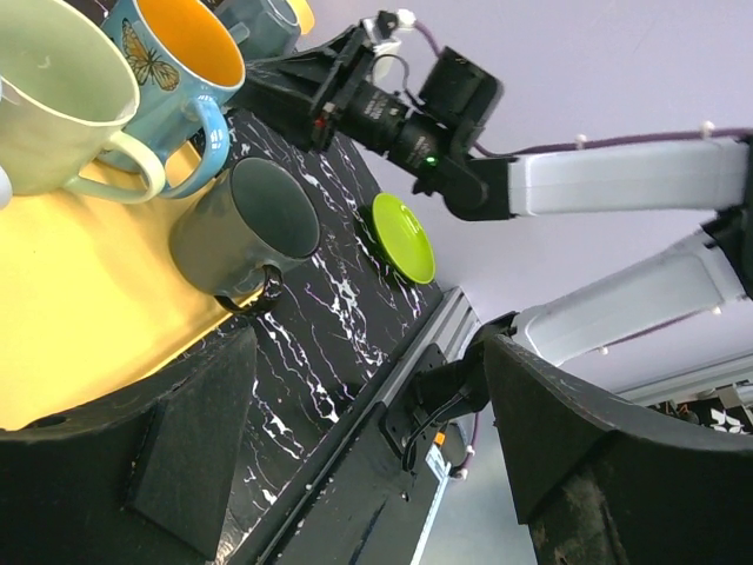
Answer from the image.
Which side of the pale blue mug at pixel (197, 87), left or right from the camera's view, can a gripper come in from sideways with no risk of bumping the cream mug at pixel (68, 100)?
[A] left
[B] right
B
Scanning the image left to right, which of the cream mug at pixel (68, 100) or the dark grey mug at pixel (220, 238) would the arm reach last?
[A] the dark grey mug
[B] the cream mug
A
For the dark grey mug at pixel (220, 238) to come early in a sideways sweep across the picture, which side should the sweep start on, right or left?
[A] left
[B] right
A
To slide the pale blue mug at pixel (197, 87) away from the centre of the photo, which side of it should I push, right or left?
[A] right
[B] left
A
